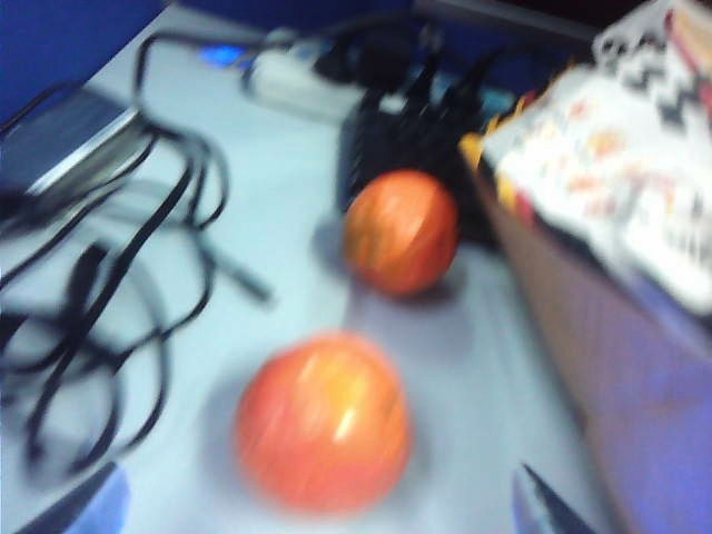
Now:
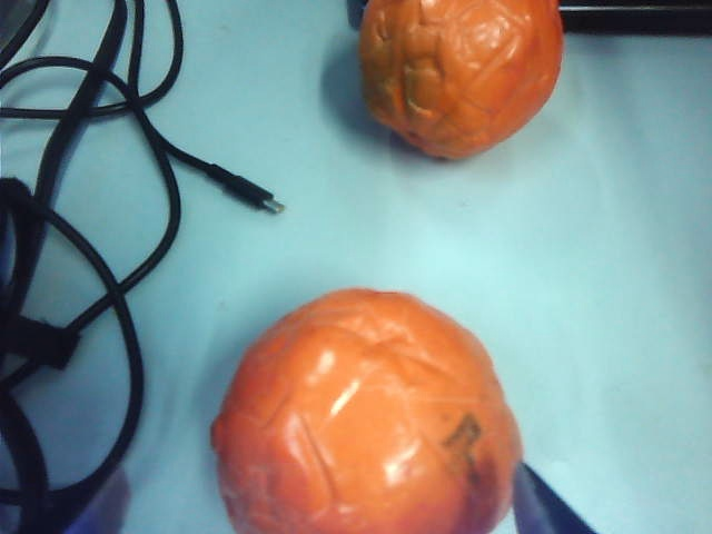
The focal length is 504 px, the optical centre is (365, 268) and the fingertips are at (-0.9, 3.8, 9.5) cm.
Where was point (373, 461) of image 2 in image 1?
[342, 405]
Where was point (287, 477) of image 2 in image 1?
[293, 412]
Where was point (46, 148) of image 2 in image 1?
[136, 234]
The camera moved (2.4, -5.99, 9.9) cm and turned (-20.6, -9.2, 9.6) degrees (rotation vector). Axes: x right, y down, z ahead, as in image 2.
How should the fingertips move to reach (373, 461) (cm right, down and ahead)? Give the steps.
In image 1: (342, 405)
Lens distortion: small
Corrected for the turn = (342, 405) rotated by (20.6, 9.2, -9.6) degrees = (431, 216)
Parallax in y = 216 - 461 = -245 px
Pixels from centre = 216 - 268 = -52 px
Depth = (focal length * move down - pixels from centre * move ahead) / parallax = (504 * (-5.99) - (-52) * 9.9) / (-245) = (-3018.96 - (-514.8)) / (-245) = -2504.16 / (-245) = 10.2 cm
Right of the camera = (x - centre x) * depth / focal length = (373 - 365) * 10.2 / 504 = 0.2 cm
Down from the camera = (y - centre y) * depth / focal length = (461 - 268) * 10.2 / 504 = 3.9 cm
From the fingertips = (right, down, depth) - fingertips = (0.2, 3.9, 10.2) - (-0.9, 3.8, 9.5) = (1.1, 0.1, 0.7) cm
Between the fingers? maybe
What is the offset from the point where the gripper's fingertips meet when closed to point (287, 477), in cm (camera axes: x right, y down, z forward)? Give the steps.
In image 1: (293, 412)
Lens distortion: small
Corrected for the turn = (293, 412) rotated by (20.6, 9.2, -9.6) degrees = (385, 230)
Parallax in y = 230 - 477 = -247 px
Pixels from centre = 230 - 268 = -38 px
Depth = (focal length * move down - pixels from centre * move ahead) / parallax = (504 * (-5.99) - (-38) * 9.9) / (-247) = (-3018.96 - (-376.2)) / (-247) = -2642.76 / (-247) = 10.7 cm
Right of the camera = (x - centre x) * depth / focal length = (287 - 365) * 10.7 / 504 = -1.7 cm
Down from the camera = (y - centre y) * depth / focal length = (477 - 268) * 10.7 / 504 = 4.4 cm
From the fingertips = (right, down, depth) - fingertips = (-1.7, 4.4, 10.7) - (-0.9, 3.8, 9.5) = (-0.8, 0.6, 1.2) cm
Between the fingers? maybe
